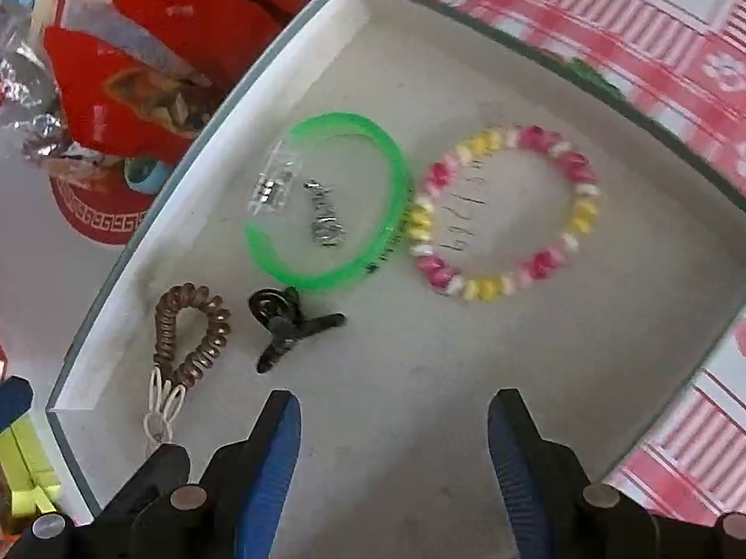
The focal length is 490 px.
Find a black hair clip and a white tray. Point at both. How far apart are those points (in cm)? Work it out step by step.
Black hair clip: pixel (278, 310), depth ≈ 19.3 cm
White tray: pixel (394, 522), depth ≈ 17.7 cm
Offset in the image plane ≈ 9.6 cm
Depth offset = 19.3 - 17.7 = 1.6 cm
Distance = √(offset in the image plane² + depth offset²) = √(9.6² + 1.6²) = 9.7 cm
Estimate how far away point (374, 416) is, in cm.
18.6
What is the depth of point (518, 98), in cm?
18.1
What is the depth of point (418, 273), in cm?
18.7
